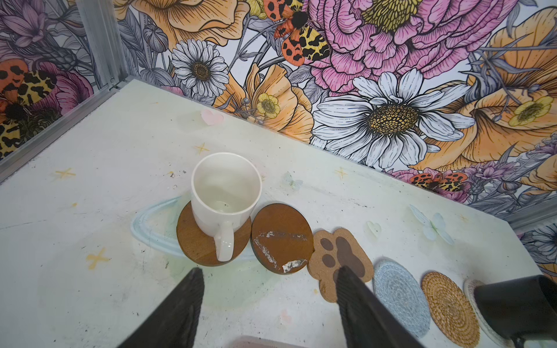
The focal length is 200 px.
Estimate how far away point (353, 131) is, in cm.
49.2
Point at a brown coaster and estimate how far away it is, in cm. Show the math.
Pixel: (281, 230)
Opposite edges: (251, 238), (313, 238)
Size in pixels = 313 − 251 = 62 px
Actual size ≈ 10.8 cm
Distance = focal length × actual size / size in pixels = 200 × 10.8 / 62 = 34.8 cm
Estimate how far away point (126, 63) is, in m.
0.46
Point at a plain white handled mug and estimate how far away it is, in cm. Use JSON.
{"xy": [217, 181], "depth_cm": 27.5}
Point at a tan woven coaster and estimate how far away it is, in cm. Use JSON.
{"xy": [451, 311], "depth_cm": 35.1}
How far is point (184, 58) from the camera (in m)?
0.43
